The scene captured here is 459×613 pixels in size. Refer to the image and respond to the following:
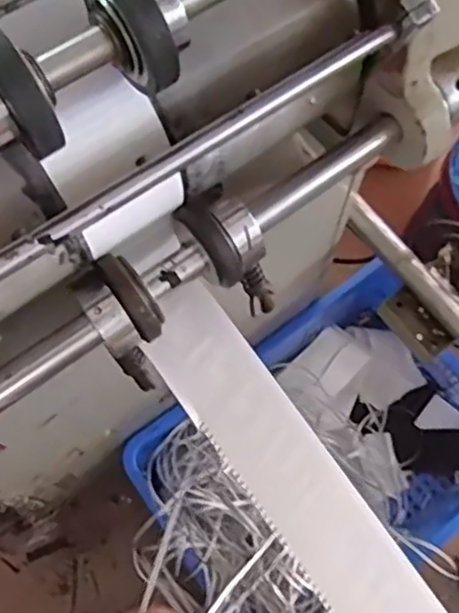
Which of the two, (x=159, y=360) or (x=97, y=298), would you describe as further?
(x=159, y=360)

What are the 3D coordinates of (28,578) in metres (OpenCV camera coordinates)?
(-0.353, 0.477, 1.192)

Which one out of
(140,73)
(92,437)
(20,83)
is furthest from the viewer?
(92,437)

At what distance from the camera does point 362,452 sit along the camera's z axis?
122.4 cm

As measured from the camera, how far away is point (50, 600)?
1.178 meters

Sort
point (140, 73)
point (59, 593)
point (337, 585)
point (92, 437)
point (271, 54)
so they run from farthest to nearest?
point (59, 593)
point (92, 437)
point (337, 585)
point (271, 54)
point (140, 73)

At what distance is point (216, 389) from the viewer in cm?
51.4

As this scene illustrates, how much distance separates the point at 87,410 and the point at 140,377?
0.337 meters

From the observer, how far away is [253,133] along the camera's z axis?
0.421 metres

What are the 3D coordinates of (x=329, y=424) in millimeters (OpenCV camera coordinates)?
(185, 215, 1210)

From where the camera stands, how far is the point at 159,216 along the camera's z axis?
0.440 m

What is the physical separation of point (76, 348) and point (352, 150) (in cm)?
24.0

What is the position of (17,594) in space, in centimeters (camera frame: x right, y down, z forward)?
(-37.0, 50.0, 118.2)

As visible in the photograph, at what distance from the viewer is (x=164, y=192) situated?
16.69 inches

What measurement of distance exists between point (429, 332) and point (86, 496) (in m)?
0.707

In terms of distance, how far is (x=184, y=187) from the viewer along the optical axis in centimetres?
42.4

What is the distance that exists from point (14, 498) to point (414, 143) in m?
0.713

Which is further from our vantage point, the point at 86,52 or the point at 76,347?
the point at 76,347

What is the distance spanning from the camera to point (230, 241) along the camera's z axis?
0.442 meters

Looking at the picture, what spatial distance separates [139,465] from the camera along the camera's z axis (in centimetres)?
103.8

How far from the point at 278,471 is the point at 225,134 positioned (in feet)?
0.867

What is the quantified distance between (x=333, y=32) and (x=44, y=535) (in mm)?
1041

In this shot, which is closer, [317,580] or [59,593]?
[317,580]
